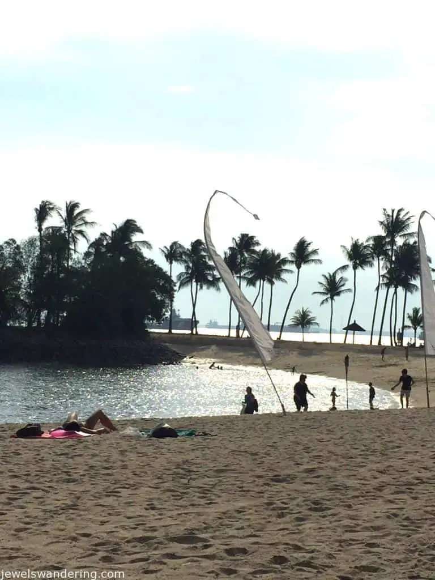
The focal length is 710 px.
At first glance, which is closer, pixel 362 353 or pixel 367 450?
pixel 367 450

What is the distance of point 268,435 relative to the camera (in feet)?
43.1

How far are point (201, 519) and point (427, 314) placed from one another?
12.4 m

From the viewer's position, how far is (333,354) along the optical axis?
6469cm

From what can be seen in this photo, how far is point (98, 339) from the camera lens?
3071 inches

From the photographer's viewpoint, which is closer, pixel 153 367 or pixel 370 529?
pixel 370 529

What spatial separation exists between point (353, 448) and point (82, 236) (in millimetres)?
68494

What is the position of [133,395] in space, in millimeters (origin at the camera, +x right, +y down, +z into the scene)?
(-4966, 6236, 41906)

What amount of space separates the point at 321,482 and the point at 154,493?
1.99m

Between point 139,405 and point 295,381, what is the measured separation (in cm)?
1791

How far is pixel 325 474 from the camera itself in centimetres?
888

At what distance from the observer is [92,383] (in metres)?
50.2

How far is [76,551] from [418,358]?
54.7m

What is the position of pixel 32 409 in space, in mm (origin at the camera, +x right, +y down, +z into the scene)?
(-8517, 5475, 32594)

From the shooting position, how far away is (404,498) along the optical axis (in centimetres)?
748

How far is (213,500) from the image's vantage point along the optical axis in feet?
25.2

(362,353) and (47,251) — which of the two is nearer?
(362,353)

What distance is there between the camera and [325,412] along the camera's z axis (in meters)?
18.8

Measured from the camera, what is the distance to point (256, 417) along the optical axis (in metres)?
17.0

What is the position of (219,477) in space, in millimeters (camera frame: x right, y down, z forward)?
(25, 2382, 9031)

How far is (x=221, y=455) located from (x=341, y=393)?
31735 mm

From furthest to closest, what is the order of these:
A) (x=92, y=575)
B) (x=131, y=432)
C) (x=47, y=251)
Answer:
(x=47, y=251) → (x=131, y=432) → (x=92, y=575)

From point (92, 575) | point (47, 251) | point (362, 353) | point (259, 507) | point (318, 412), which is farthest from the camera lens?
point (47, 251)
